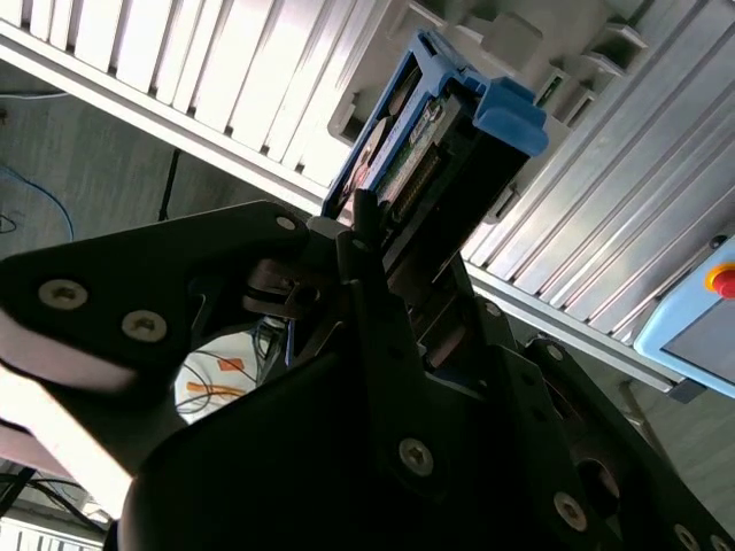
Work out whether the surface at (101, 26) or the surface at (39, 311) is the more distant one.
surface at (101, 26)
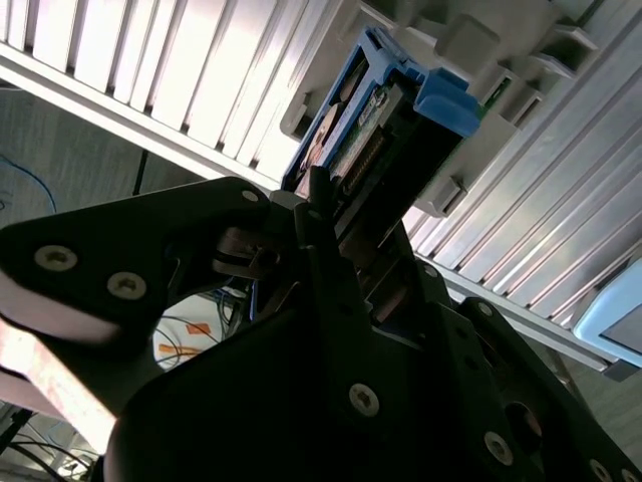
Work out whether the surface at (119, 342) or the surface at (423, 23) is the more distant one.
surface at (423, 23)
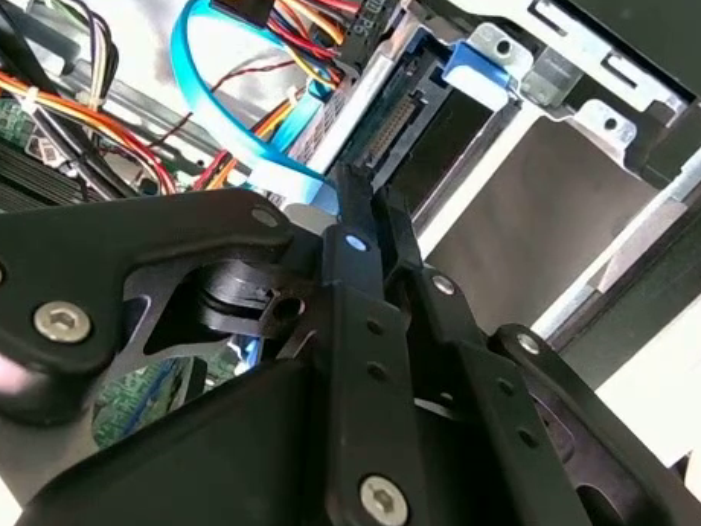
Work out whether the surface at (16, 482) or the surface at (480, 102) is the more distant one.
surface at (480, 102)
